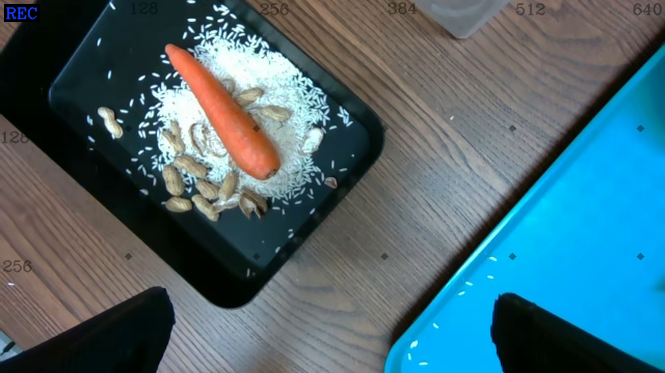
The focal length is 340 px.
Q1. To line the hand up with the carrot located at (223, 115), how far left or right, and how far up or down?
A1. Relative to where the gripper currently aims, the carrot located at (223, 115) lies 7.9 cm to the left and 1.2 cm up.

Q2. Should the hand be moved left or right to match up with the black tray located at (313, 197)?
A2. In the photo, the black tray located at (313, 197) is found to the left of the gripper.

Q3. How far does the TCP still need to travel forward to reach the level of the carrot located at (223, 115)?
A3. The axial distance from the jaws to the carrot located at (223, 115) is 16.9 cm.

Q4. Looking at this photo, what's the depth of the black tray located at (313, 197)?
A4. The picture puts the black tray located at (313, 197) at a depth of 27.3 cm.

